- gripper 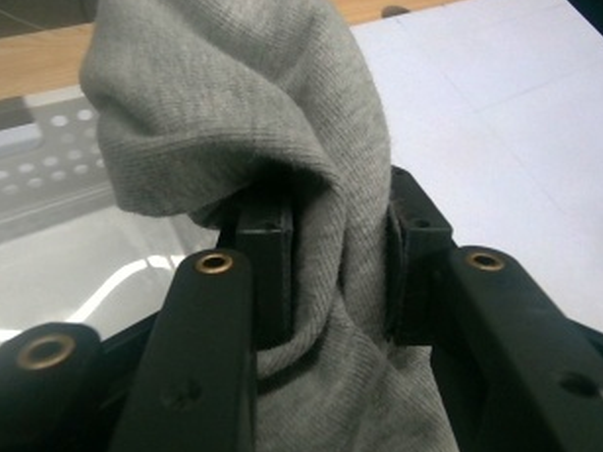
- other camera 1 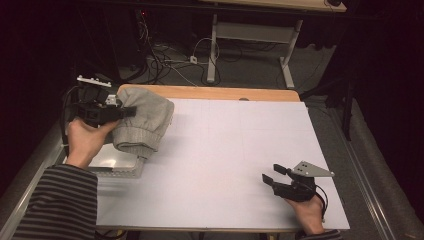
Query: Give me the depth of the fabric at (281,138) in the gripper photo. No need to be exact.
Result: 9 cm.
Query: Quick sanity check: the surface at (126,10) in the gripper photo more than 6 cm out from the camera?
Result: Yes.
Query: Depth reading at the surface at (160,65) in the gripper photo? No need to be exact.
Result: 9 cm.
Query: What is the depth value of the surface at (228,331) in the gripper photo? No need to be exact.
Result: 6 cm.
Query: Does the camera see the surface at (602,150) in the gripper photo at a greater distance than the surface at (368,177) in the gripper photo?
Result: Yes.
